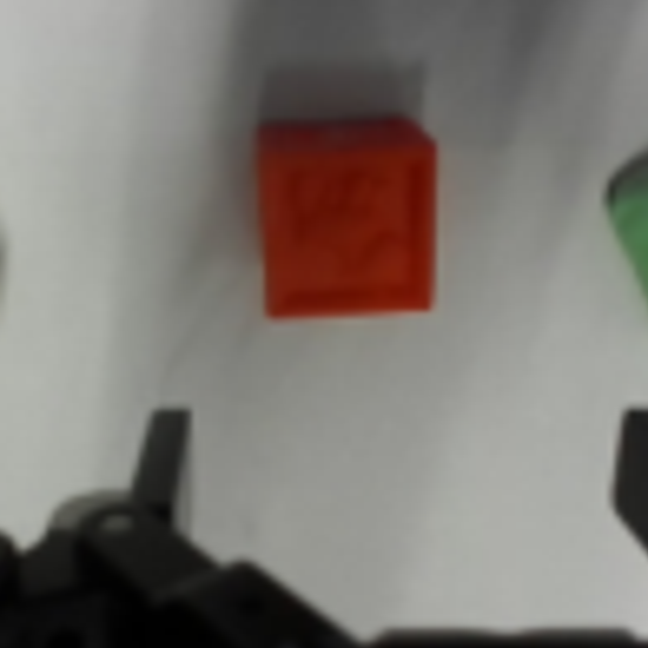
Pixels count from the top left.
The distance from the camera to the red cube located at x=347, y=214 is 10.3 inches.
From the viewpoint of this photo, the point at x=168, y=89 is 11.5 inches away.
Straight-line distance, the point at x=23, y=393 to the red cube located at x=347, y=214: 6.6 inches.
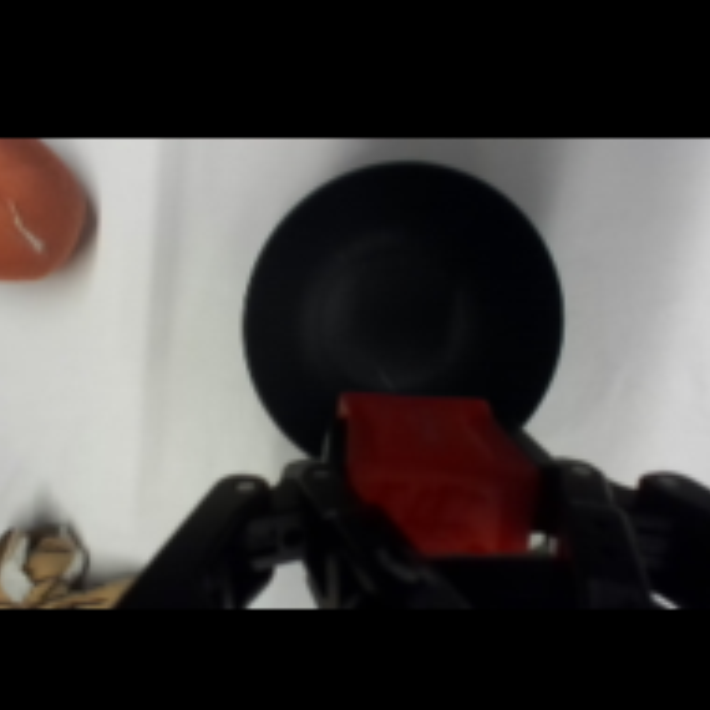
The distance from the camera to the reddish-orange ball located at x=5, y=211 is 10.0 inches.
From the viewpoint of this photo, the round black bowl located at x=401, y=293 is 12.3 inches away.
Straight-line distance, the red cube located at x=435, y=476 to the reddish-orange ball located at x=5, y=211: 11.0 inches.
